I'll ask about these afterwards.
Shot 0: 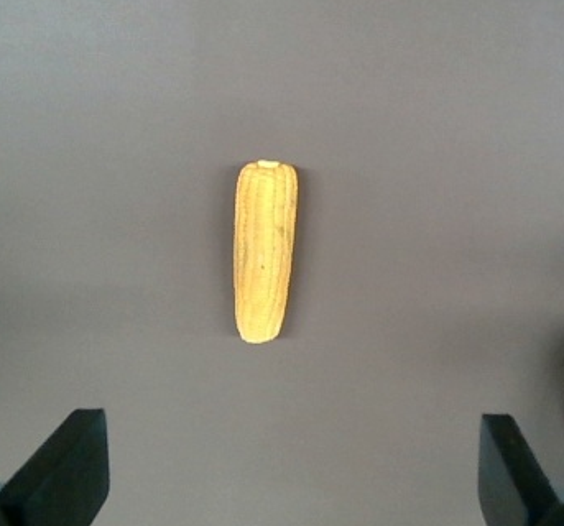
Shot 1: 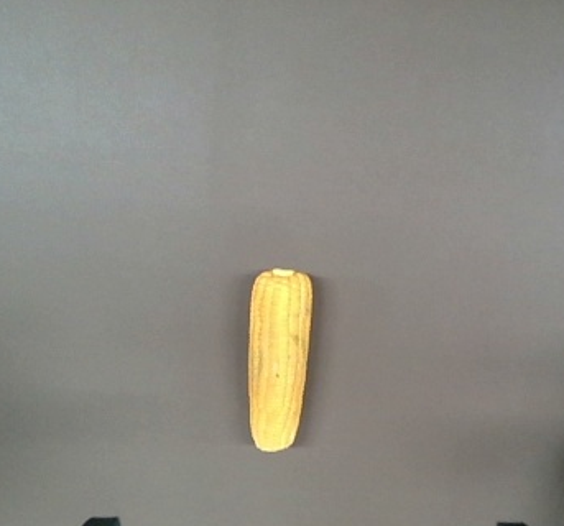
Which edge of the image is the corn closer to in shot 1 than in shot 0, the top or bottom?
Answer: bottom
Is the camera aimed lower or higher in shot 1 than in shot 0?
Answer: higher
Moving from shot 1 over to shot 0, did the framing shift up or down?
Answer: down
